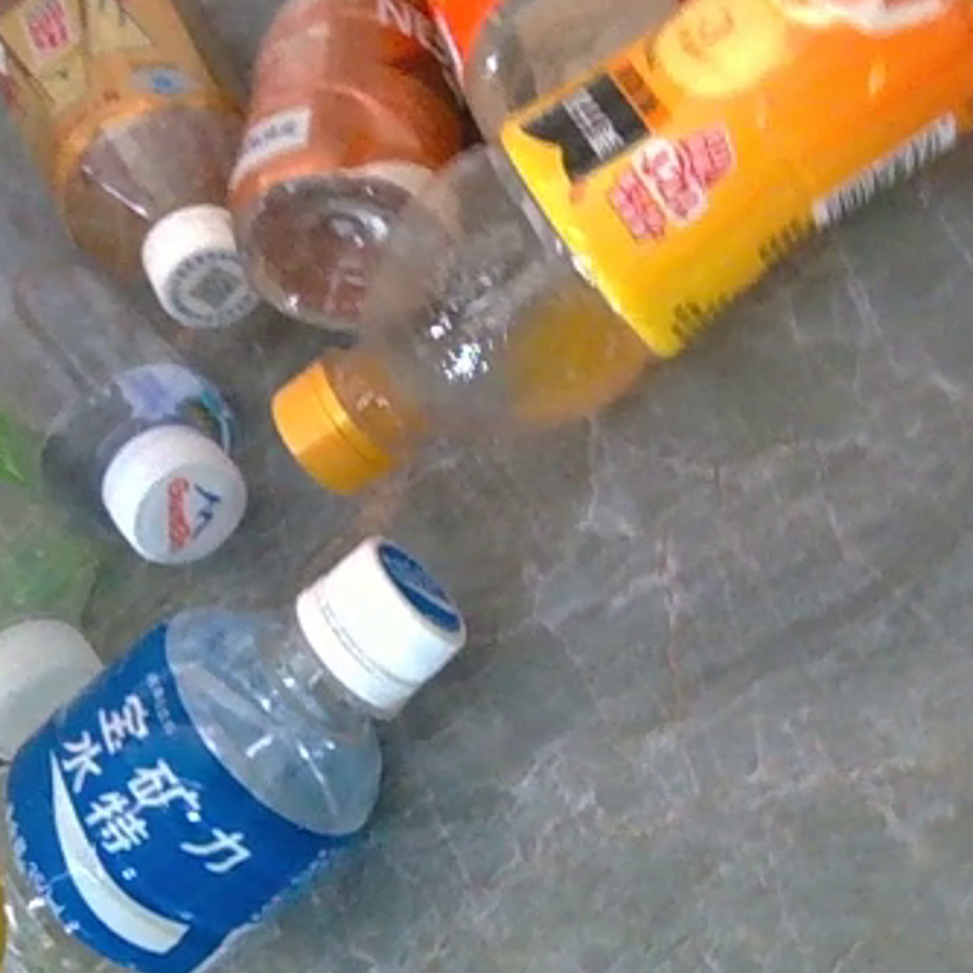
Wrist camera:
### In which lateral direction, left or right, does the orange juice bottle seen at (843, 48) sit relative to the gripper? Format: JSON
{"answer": "right"}

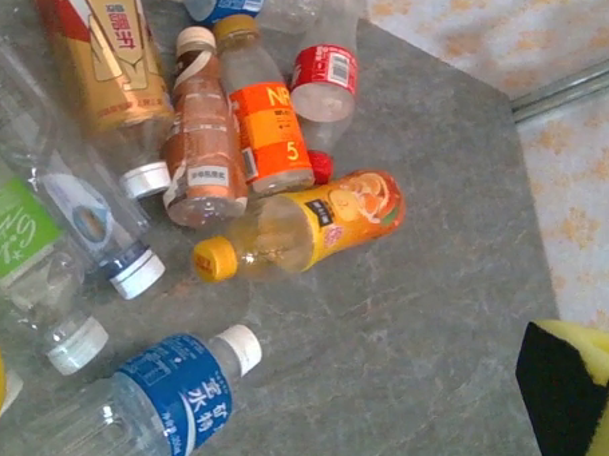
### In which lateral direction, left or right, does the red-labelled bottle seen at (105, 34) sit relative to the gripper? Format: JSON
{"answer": "left"}

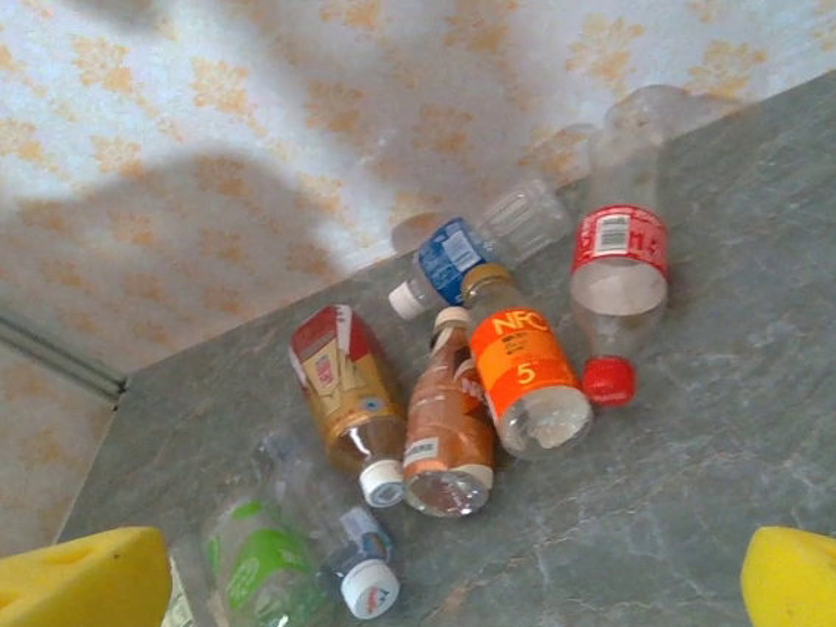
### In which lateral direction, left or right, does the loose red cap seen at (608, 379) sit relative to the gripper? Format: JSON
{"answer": "right"}

